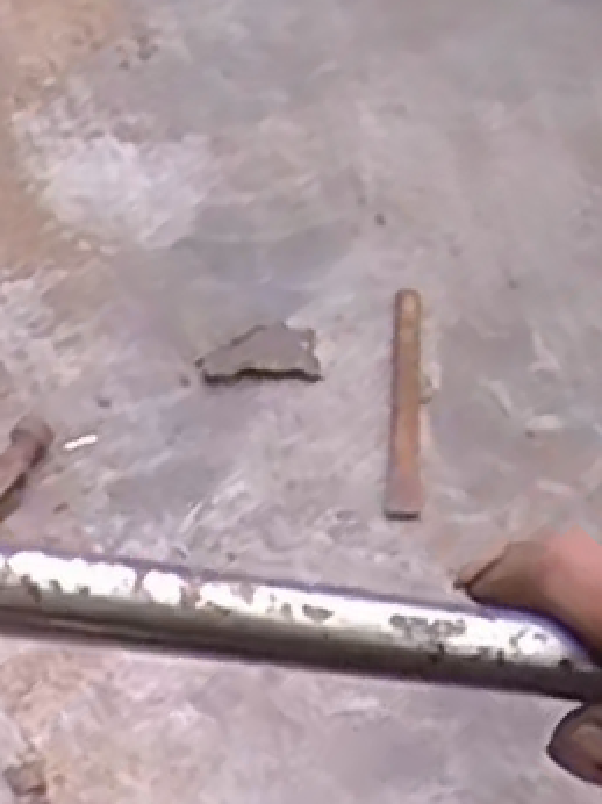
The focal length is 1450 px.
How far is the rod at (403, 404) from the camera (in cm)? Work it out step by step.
Endpoints: (403, 288), (403, 520)
True size ≈ 17.7 cm
Size in the image = 520 - 288 = 232 px
Depth = focal length · true size / size in the image = 1450 · 17.7 / 232 = 110.6 cm
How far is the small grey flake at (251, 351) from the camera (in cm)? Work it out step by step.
Endpoints: (195, 363), (319, 361)
True size ≈ 9.6 cm
Size in the image = √((319 - 195)² + (363 - 361)²) = 124 px
Depth = focal length · true size / size in the image = 1450 · 9.6 / 124 = 112.3 cm
